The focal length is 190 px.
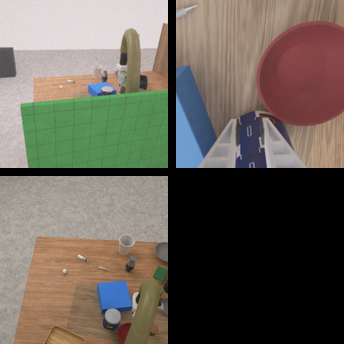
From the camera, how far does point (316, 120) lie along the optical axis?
0.216 meters

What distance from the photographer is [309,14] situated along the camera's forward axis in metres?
0.207

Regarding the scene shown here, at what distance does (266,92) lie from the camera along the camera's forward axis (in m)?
0.208

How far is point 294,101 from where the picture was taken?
0.754ft

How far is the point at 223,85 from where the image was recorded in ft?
0.743

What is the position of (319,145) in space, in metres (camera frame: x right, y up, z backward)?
(0.082, -0.084, -0.273)

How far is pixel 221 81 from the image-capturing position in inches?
8.84

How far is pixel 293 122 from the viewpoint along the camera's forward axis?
0.212 m

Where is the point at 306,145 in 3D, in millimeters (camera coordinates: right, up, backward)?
(64, -84, -270)

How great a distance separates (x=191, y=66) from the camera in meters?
0.214

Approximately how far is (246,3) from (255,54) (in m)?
0.054

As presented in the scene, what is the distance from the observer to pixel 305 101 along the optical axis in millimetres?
232

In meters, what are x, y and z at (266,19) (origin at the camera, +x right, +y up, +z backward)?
(0.007, 0.068, -0.204)
